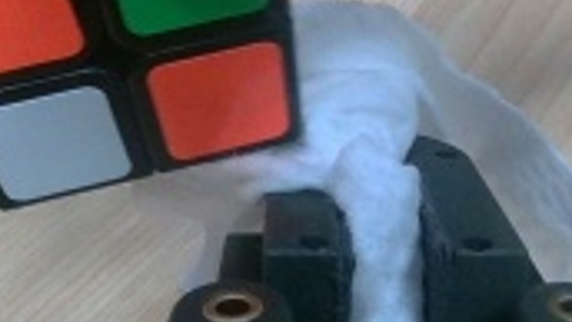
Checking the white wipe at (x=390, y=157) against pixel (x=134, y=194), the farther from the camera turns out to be pixel (x=134, y=194).
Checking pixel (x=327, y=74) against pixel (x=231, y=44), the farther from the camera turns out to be pixel (x=327, y=74).
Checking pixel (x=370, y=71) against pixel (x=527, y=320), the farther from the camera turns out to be pixel (x=370, y=71).
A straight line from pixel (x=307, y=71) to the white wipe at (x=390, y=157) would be 0.020m long.
